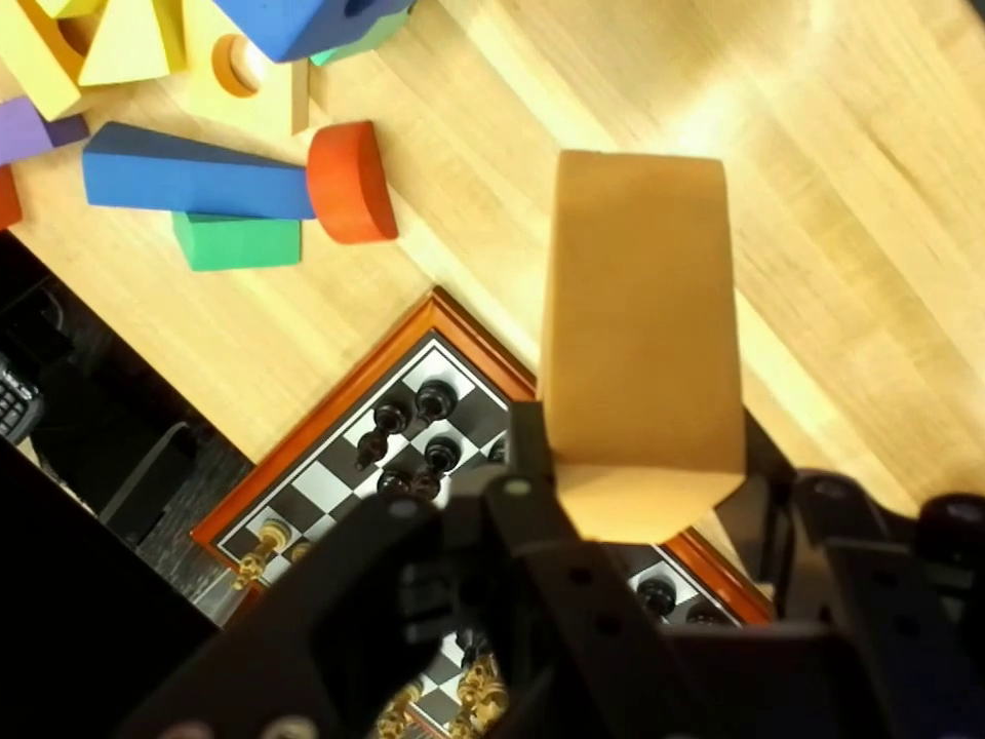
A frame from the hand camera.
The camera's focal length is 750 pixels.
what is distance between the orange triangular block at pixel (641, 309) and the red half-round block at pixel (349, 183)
0.352 m.
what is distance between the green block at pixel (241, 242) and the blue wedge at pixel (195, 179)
0.050 m.
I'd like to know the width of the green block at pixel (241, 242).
0.036 m.
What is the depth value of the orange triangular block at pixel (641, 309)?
0.157 m.
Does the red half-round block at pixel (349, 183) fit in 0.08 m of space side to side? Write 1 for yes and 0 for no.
1
